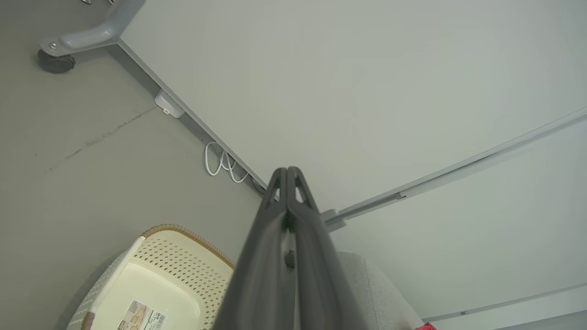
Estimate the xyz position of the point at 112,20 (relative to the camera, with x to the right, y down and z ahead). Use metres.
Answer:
(-0.481, -0.366, 0.569)

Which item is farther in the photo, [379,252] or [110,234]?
[379,252]

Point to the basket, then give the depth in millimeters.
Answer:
[183,256], 466 millimeters

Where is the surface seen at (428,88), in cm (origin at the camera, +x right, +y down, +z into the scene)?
(38.9, -20.0, 63.8)

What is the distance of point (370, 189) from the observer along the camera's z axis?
0.871 metres

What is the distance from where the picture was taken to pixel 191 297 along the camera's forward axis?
514mm

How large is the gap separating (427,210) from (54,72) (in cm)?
125.9

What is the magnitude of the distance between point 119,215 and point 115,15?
0.516m

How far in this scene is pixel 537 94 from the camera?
61.9 centimetres

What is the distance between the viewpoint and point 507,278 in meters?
1.132

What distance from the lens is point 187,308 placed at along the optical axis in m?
0.499

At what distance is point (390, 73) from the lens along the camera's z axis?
24.49 inches

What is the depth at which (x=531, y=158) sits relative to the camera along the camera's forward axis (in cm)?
73.3

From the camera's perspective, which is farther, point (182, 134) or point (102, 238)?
point (182, 134)

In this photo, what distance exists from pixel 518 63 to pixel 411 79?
11.22 inches

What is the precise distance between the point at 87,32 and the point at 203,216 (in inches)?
22.36

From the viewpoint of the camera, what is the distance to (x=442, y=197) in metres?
0.864

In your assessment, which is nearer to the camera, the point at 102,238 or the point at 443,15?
the point at 102,238
